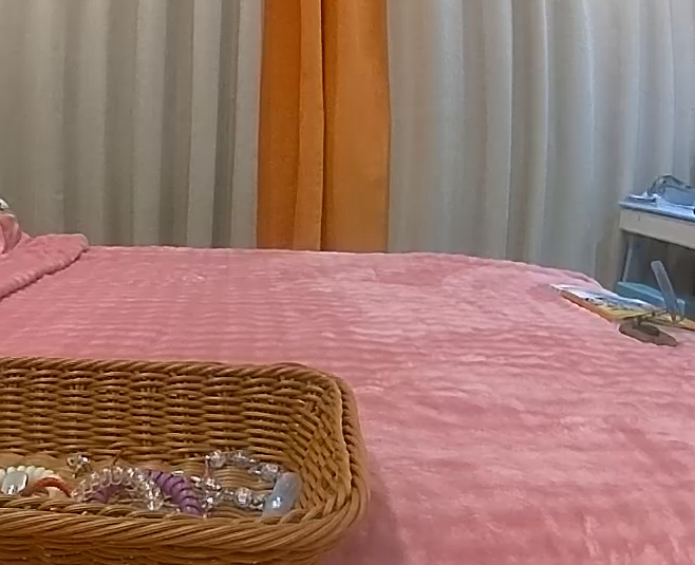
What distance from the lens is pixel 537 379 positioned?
59.8 centimetres

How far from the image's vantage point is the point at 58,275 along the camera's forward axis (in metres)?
1.053

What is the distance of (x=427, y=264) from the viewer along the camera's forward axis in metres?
1.370

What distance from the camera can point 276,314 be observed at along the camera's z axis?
31.19 inches

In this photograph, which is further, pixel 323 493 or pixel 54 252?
pixel 54 252

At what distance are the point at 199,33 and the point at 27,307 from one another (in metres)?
1.396

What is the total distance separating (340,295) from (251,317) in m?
0.222

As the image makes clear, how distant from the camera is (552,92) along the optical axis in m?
2.134

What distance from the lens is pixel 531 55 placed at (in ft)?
6.869

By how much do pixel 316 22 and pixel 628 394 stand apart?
5.576 ft

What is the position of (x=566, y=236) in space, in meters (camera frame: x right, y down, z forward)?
(0.768, -0.183, 2.192)

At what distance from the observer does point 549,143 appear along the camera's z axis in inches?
84.41

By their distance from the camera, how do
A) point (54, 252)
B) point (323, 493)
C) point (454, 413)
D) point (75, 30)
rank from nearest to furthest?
point (323, 493) → point (454, 413) → point (54, 252) → point (75, 30)

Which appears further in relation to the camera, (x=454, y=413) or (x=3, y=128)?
(x=3, y=128)

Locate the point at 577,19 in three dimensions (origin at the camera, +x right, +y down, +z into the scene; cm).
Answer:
(83.3, -94.3, 207.4)

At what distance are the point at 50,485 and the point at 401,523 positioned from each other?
180 mm

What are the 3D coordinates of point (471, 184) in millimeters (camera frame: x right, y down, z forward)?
(418, -333, 2141)

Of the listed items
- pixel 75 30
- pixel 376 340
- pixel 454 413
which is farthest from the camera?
pixel 75 30

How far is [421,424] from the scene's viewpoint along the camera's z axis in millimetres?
459

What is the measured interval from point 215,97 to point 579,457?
1774 millimetres

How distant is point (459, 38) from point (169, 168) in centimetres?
104.7

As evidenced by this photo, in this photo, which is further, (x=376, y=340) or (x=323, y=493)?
(x=376, y=340)

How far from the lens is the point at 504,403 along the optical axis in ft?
1.716
